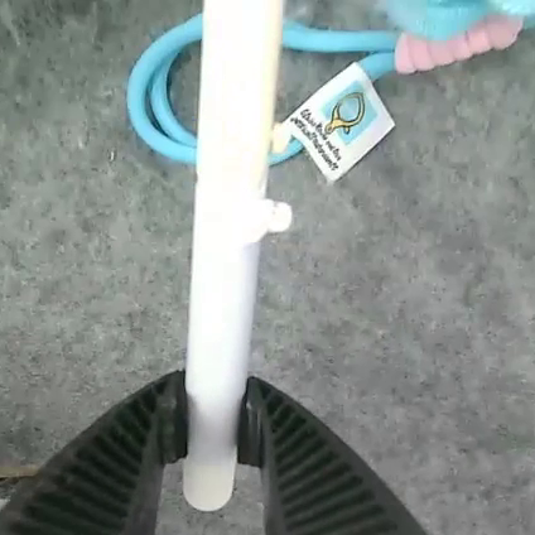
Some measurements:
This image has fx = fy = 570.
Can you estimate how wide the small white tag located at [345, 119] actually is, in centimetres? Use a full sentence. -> For the small white tag located at [345, 119], the width is 3.0 centimetres.
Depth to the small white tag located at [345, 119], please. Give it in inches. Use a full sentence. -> The distance between the lens and the small white tag located at [345, 119] is 7.5 inches.
